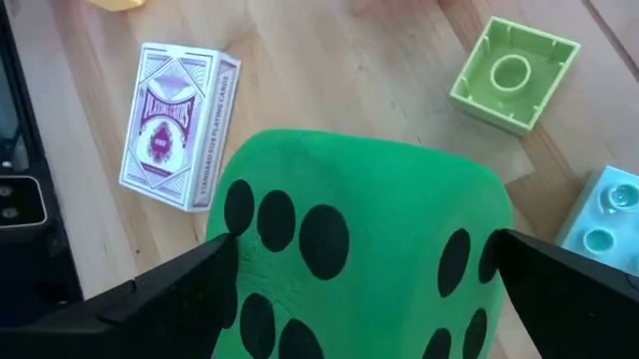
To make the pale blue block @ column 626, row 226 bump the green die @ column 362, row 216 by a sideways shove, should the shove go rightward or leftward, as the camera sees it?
Leftward.
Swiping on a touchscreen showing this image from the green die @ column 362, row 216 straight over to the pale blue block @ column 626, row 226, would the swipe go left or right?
Right.
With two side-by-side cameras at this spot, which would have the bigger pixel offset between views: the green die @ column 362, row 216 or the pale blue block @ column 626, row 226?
The green die.
